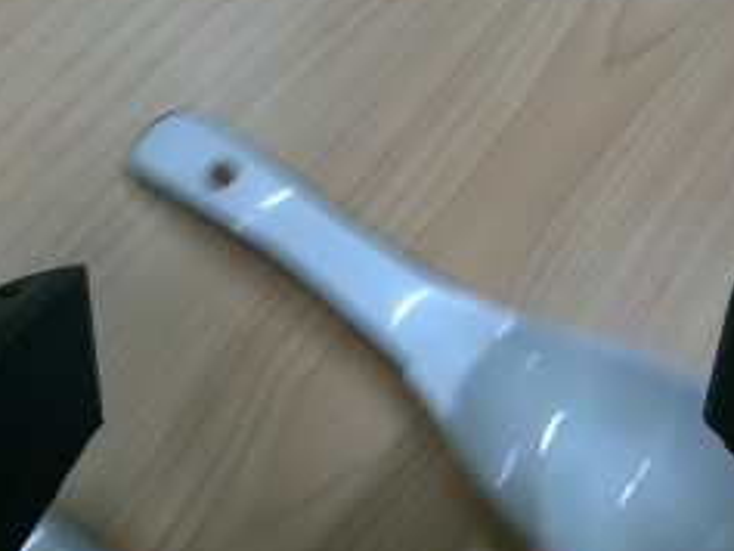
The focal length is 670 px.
Query: For this photo, is the glossy white ceramic spoon at (x=490, y=382) or the spot at (x=48, y=335) closer to the camera?
A) the glossy white ceramic spoon at (x=490, y=382)
B) the spot at (x=48, y=335)
Result: B) the spot at (x=48, y=335)
Query: How far off is the glossy white ceramic spoon at (x=490, y=382) from the spot at (x=144, y=388)?
A) 9.0 cm
B) 6.3 cm
Result: B) 6.3 cm
Query: Looking at this photo, is the spot at (x=326, y=116) farther from the camera than the spot at (x=379, y=537)?
A) No
B) Yes
Result: B) Yes
Query: Length of the straight line joining the spot at (x=379, y=537) and the spot at (x=48, y=335)?
A) 7.2 cm
B) 14.1 cm
C) 3.6 cm
Result: A) 7.2 cm
Query: Is the spot at (x=137, y=441) at less than 28 cm from the camera?
A) No
B) Yes
Result: B) Yes
